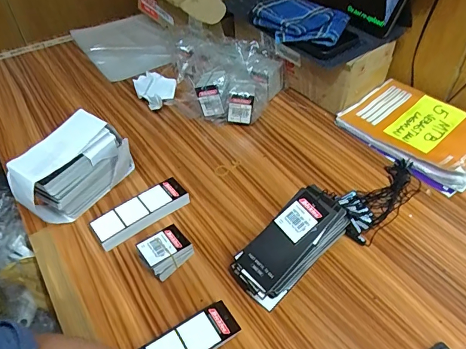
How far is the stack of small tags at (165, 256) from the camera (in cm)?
44.0
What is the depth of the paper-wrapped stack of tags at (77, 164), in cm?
49.2
